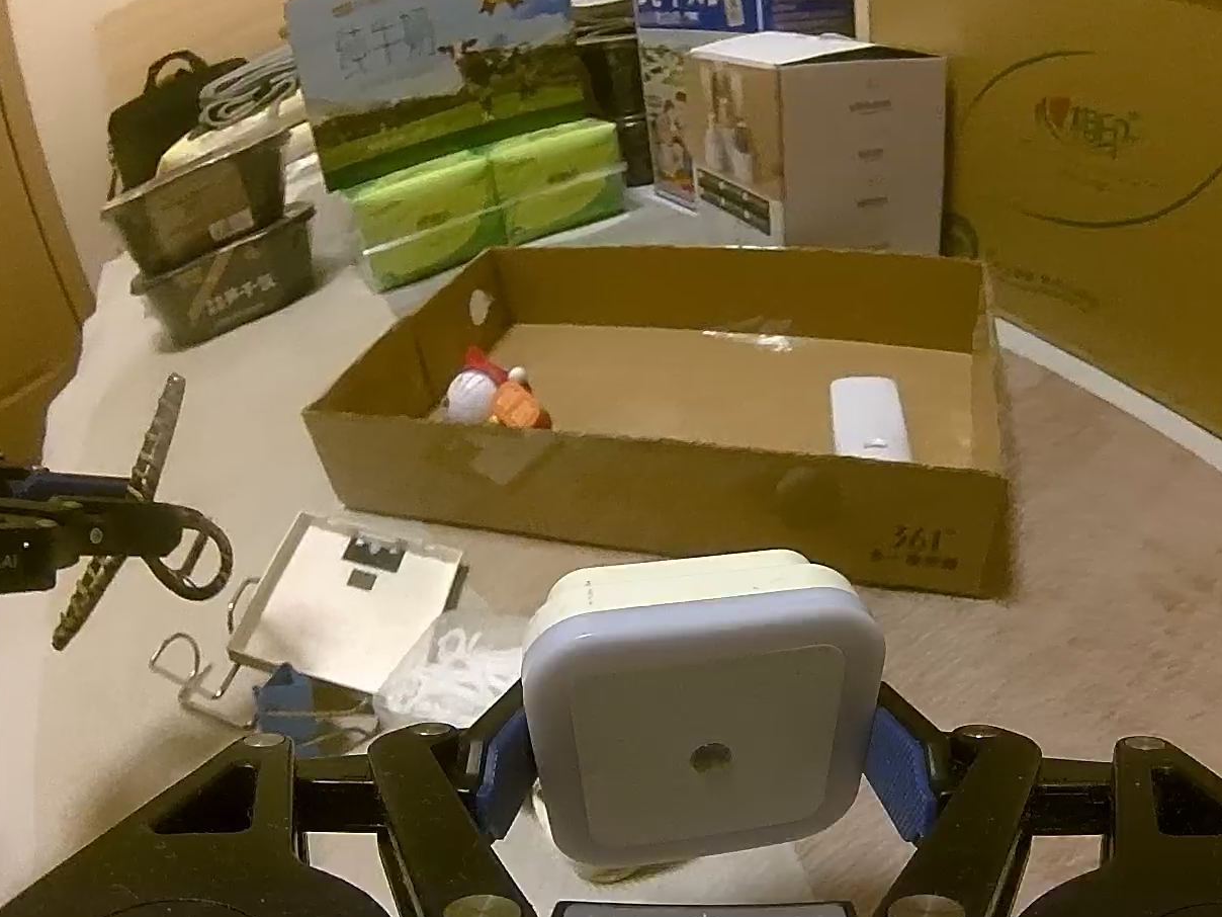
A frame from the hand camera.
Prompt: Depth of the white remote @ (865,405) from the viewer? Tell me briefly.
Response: 397 millimetres.

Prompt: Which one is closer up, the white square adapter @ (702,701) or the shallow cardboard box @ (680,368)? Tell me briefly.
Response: The white square adapter is nearer the lens.

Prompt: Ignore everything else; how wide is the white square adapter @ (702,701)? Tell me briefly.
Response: Somewhere near 52 millimetres.

